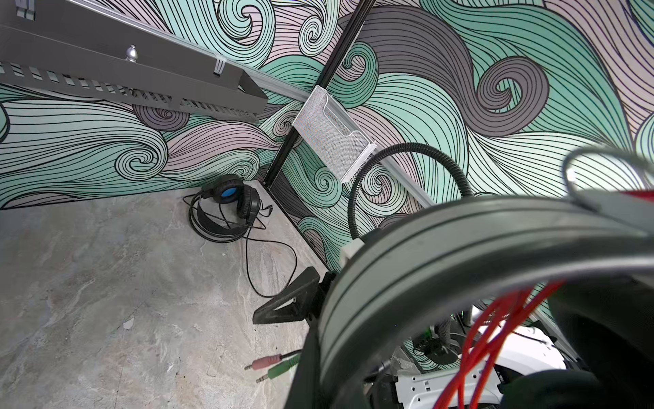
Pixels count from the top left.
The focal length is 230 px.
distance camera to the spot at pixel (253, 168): 931 millimeters.
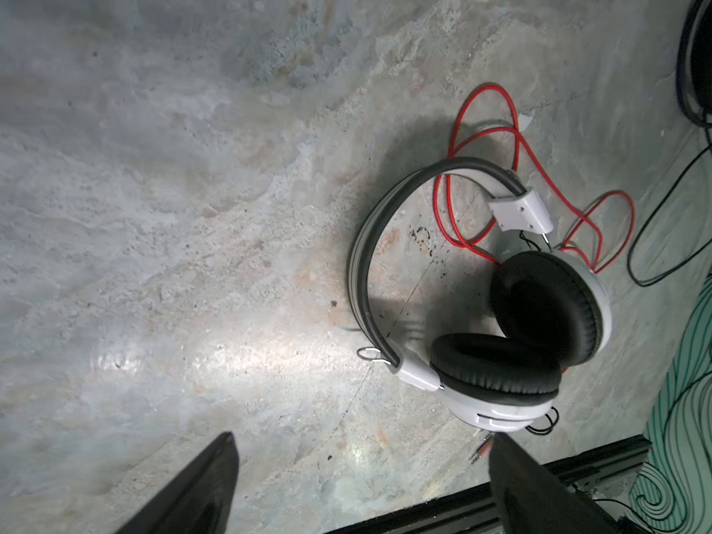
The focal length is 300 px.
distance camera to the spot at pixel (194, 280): 194 millimeters.
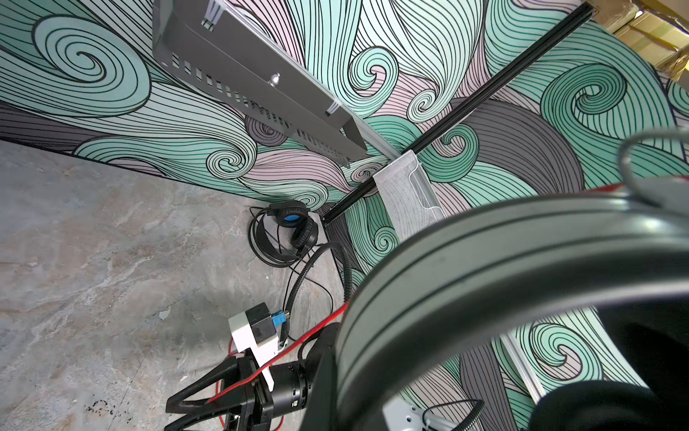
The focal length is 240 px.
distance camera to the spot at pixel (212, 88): 336 millimeters.
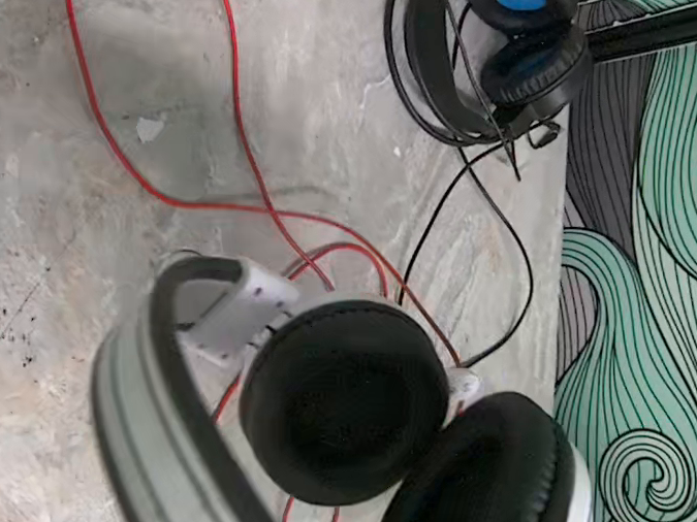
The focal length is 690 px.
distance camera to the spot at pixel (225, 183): 475 millimeters.
